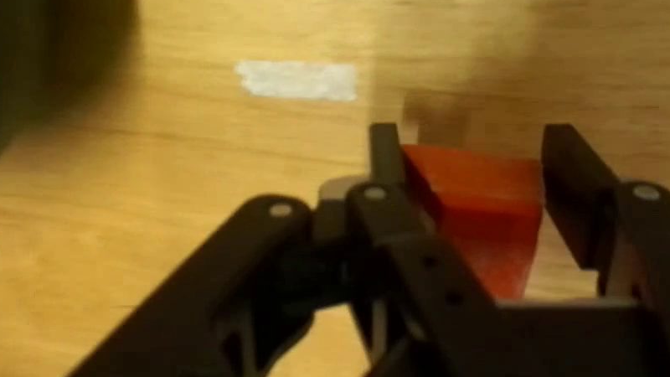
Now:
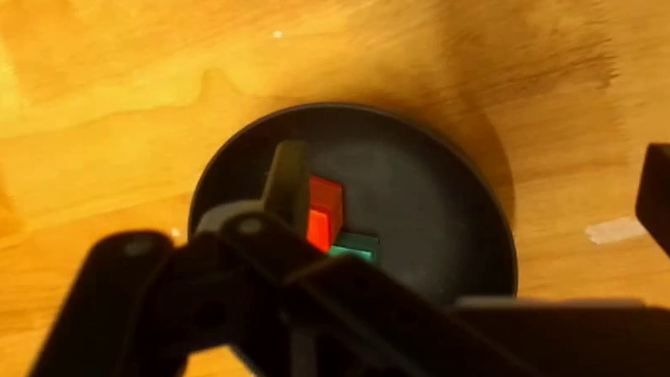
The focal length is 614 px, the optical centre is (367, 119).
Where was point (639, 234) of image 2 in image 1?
[316, 96]
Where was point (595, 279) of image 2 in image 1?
[241, 147]
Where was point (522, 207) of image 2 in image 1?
out of view
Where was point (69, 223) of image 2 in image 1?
out of view
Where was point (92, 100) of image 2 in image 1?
out of view
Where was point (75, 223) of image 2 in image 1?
out of view
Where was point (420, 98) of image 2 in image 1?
out of view
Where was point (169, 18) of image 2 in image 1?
out of view
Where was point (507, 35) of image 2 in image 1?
out of view
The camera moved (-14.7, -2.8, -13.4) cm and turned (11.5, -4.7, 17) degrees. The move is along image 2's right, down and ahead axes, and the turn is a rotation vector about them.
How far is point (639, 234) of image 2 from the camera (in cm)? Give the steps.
Match in image 1: (316, 96)
Lens distortion: small
Without the rotation = (316, 96) rotated by (-11.5, 4.7, -17) degrees = (379, 227)
Parallax in x = 379 − 639 = -260 px
Pixels from centre = 379 − 367 = 12 px
Depth = (focal length × move right − pixels from centre × move ahead) / parallax = (614 × (-14.7) − 12 × (-13.4)) / (-260) = (-9025.8 − (-160.8)) / (-260) = -8865 / (-260) = 34.1 cm
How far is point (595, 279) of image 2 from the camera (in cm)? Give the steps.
Match in image 1: (241, 147)
Lens distortion: small
Without the rotation = (241, 147) rotated by (-11.5, 4.7, -17) degrees = (321, 300)
Parallax in x = 321 − 595 = -274 px
Pixels from centre = 321 − 367 = -46 px
Depth = (focal length × move right − pixels from centre × move ahead) / parallax = (614 × (-14.7) − (-46) × (-13.4)) / (-274) = (-9025.8 − 616.4) / (-274) = -9642.2 / (-274) = 35.2 cm
